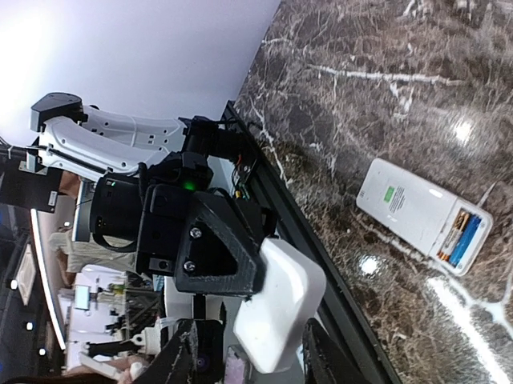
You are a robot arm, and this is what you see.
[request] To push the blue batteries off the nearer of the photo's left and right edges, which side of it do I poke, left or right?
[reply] left
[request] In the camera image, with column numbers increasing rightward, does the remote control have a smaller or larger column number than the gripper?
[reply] larger
